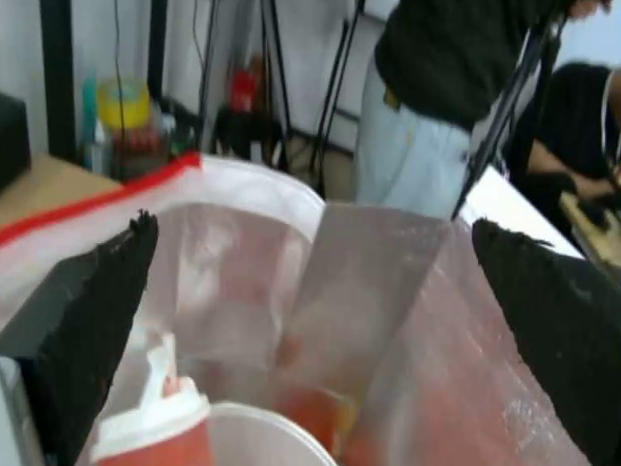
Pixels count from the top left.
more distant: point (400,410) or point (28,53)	Point (28,53).
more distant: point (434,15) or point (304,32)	Point (304,32).
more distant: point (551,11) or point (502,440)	Point (551,11).
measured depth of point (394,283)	32.1 cm.
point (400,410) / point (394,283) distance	9.7 cm.
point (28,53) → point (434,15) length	86.0 cm.
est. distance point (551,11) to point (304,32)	203.2 cm.
